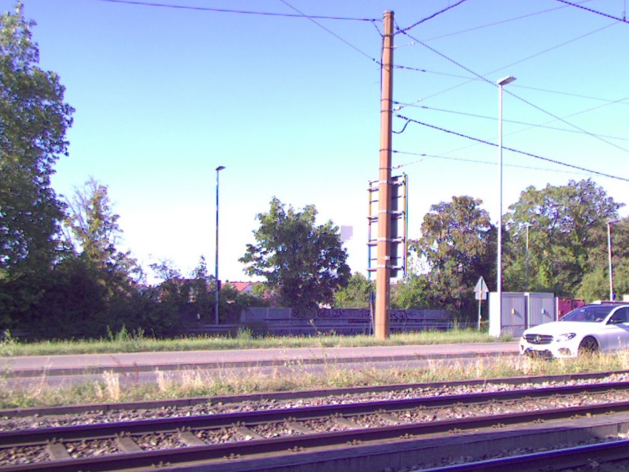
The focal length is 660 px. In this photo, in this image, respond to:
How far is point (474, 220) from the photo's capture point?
50942 millimetres

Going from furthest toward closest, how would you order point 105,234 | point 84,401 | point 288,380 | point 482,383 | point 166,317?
point 105,234
point 166,317
point 482,383
point 288,380
point 84,401

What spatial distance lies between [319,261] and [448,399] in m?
29.9

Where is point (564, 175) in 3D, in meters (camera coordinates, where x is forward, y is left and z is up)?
(63.27, -24.19, 5.56)

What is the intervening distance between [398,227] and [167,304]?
46.1ft

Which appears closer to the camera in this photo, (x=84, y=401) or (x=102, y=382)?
(x=84, y=401)

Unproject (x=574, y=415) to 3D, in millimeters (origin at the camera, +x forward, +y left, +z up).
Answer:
(7222, -2942, -1950)

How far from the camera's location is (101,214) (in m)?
44.2

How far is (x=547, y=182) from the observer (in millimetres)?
60740

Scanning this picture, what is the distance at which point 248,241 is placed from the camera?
39346 mm

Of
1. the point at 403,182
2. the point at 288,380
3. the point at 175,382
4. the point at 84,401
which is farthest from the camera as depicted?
the point at 403,182

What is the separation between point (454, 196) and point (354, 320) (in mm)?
13334

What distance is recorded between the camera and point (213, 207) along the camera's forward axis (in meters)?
35.1

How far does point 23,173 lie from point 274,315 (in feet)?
50.4

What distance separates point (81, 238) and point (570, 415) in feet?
130

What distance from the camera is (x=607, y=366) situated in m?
12.3

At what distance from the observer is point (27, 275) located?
95.4 ft

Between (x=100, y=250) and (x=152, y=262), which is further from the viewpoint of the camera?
(x=100, y=250)

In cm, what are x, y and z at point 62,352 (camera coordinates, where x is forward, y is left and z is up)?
(1456, 549, -245)

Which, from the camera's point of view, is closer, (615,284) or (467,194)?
(615,284)

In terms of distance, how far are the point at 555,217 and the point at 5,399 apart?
63.1 m

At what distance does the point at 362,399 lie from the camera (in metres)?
8.62

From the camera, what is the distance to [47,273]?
29.9 m
